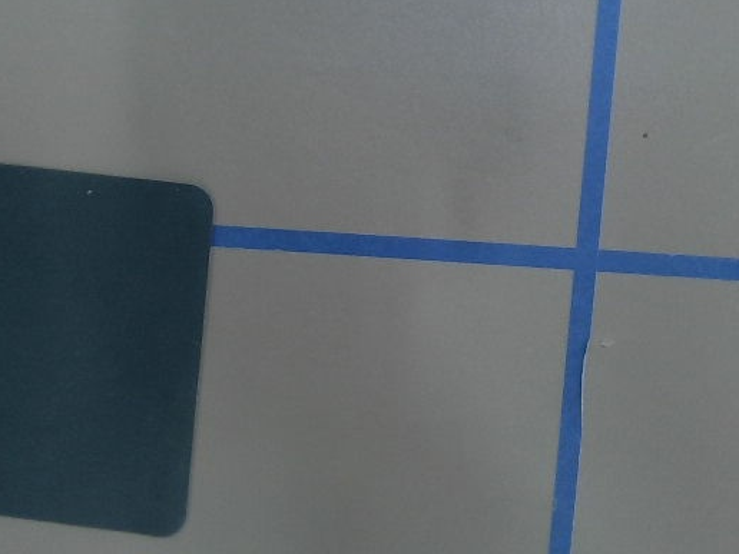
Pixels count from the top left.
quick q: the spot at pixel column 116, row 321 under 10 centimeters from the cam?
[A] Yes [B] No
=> [B]
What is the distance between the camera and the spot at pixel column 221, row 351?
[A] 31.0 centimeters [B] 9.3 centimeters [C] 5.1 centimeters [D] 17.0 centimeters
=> [A]
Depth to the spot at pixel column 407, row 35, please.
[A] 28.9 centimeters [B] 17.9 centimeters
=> [A]
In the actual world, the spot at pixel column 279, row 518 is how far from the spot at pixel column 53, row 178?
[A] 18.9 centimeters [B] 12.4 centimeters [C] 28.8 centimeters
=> [A]
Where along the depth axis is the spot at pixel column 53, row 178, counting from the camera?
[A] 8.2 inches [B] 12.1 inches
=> [B]
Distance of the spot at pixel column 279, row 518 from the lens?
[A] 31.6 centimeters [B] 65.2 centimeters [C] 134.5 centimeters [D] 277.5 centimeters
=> [A]
